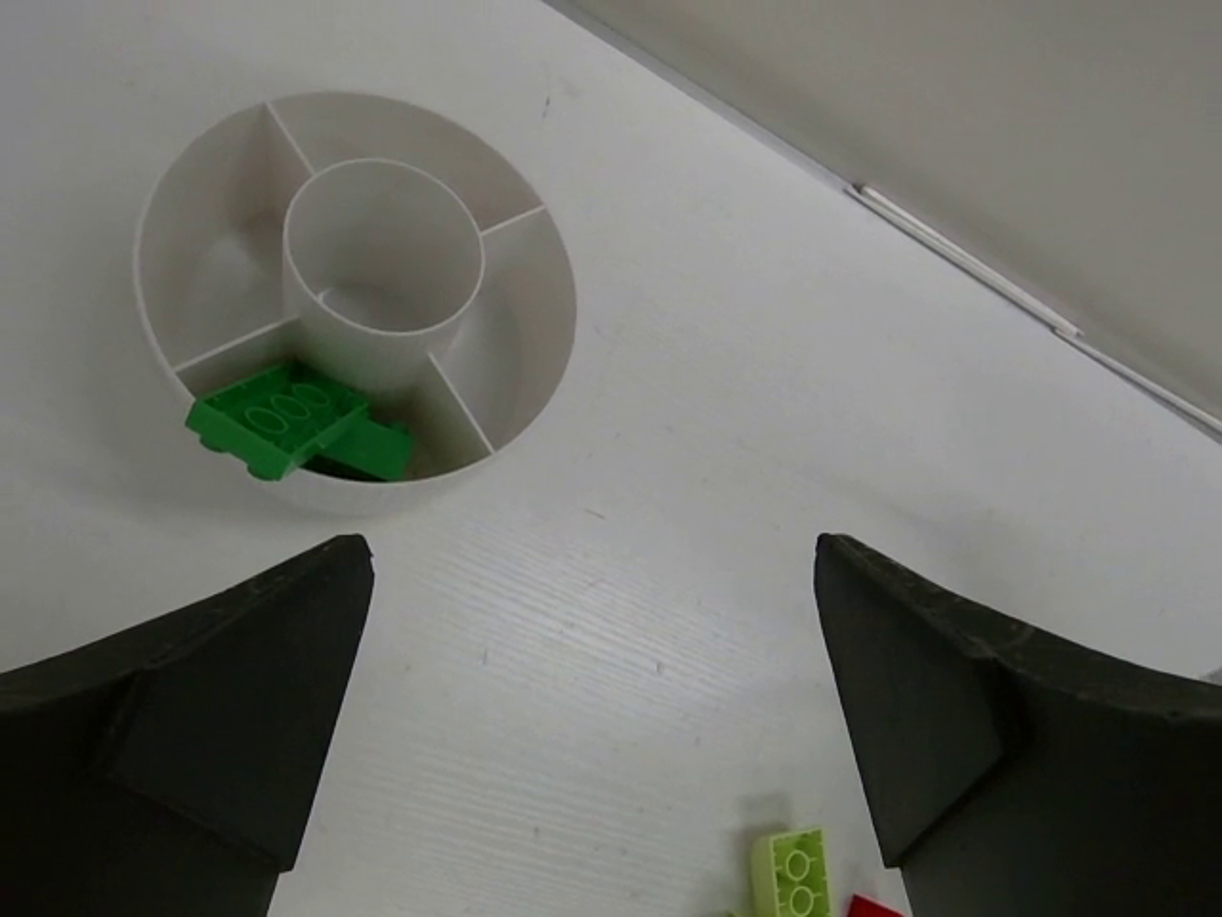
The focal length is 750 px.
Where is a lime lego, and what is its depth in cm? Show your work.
Pixel: (799, 875)
Edges: (751, 876), (827, 871)
Size in pixels = sqrt((827 - 751)^2 + (876 - 871)^2) = 76 px
Real size ≈ 3.8 cm
Depth = focal length * real size / size in pixels = 750 * 3.8 / 76 = 37.5 cm
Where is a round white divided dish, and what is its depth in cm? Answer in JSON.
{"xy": [547, 287], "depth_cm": 30.8}
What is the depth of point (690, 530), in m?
0.394
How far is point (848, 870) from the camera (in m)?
0.388
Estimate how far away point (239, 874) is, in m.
0.100
